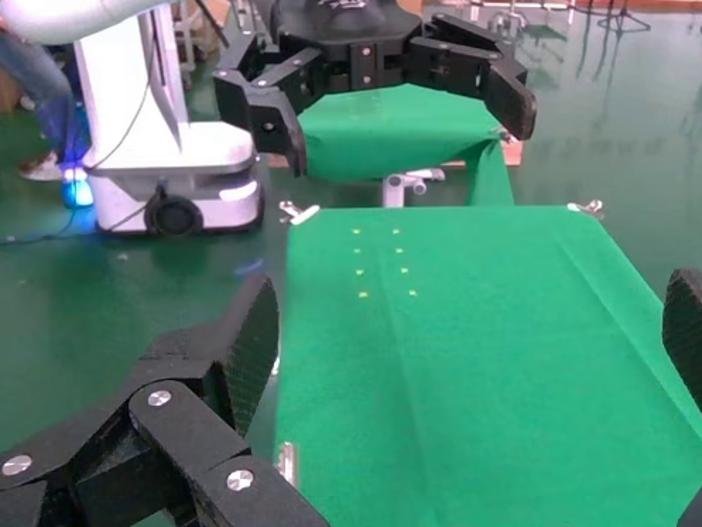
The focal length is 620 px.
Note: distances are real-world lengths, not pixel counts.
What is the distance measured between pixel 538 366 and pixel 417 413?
0.573 ft

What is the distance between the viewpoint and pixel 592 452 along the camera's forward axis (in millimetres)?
654

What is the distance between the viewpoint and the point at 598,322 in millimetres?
832

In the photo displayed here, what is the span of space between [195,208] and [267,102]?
75.49 inches

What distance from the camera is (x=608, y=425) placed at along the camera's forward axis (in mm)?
681

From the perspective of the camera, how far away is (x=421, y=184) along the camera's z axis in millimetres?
1690

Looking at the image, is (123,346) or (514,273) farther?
(123,346)

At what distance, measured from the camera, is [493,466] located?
65.3 cm

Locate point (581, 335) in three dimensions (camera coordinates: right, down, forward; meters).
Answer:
(0.316, 0.099, 0.813)

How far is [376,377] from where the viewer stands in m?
0.785

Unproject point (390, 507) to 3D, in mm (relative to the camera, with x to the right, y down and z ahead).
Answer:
(42, 248, 627)

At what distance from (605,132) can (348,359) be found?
2.396m

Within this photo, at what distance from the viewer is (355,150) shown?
1.537m

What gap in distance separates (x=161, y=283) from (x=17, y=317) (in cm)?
36.4

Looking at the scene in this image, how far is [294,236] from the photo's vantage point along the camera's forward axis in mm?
1090

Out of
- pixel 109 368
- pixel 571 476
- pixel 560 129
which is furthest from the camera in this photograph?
pixel 560 129

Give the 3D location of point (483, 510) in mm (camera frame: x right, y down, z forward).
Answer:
(135, 250, 612)

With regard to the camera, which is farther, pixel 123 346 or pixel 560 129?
pixel 560 129

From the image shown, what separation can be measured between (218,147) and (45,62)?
0.571m

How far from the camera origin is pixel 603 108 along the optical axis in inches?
117.36

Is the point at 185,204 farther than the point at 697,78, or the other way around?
the point at 697,78

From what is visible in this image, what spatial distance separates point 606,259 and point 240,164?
1.392 m

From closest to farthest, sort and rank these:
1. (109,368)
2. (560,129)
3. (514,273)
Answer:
(514,273)
(109,368)
(560,129)
